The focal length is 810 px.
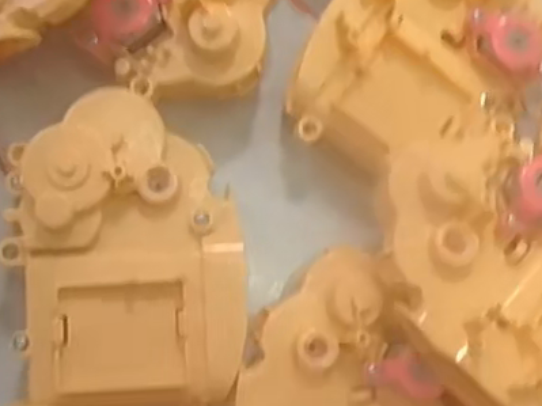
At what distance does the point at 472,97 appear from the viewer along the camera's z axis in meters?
0.28

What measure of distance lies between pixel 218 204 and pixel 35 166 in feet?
0.19

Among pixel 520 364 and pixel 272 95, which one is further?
pixel 272 95

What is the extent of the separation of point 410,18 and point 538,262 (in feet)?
0.31

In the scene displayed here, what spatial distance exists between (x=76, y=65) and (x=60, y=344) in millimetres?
101

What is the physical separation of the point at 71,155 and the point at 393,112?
0.11m

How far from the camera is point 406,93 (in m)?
0.28

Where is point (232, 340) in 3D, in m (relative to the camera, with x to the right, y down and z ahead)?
(-0.012, 0.043, 0.256)

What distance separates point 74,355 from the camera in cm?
24.7

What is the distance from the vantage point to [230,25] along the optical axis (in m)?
0.27

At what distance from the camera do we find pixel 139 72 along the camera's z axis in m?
0.27

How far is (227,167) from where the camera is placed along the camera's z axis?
0.29 m

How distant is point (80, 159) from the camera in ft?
0.81

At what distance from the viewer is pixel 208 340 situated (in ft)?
0.83

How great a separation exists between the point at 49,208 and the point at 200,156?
0.05 m

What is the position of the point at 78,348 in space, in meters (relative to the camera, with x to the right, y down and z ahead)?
(-0.059, 0.044, 0.248)

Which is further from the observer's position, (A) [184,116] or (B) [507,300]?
(A) [184,116]

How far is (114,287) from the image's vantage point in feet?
0.82

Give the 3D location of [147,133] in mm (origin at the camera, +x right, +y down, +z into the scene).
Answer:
(-39, -22, 258)

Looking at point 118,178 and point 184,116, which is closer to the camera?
point 118,178

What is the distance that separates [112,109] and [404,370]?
12.2cm
